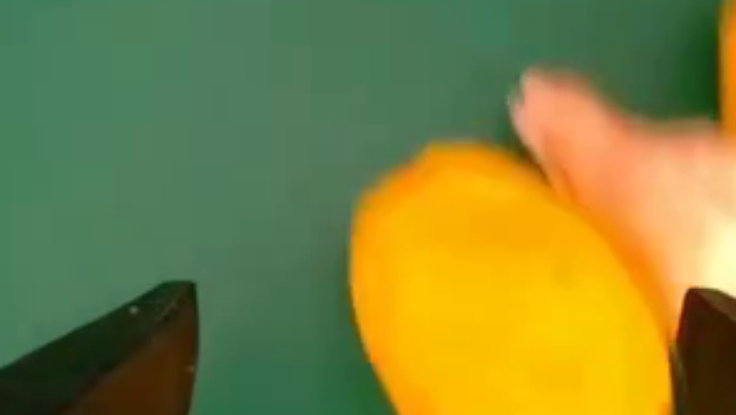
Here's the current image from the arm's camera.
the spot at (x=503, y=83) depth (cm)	18.2
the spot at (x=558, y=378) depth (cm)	13.9
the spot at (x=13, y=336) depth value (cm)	16.2
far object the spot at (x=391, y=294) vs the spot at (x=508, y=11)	spot at (x=508, y=11)
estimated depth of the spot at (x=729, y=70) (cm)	16.4
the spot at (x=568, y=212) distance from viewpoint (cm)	14.8
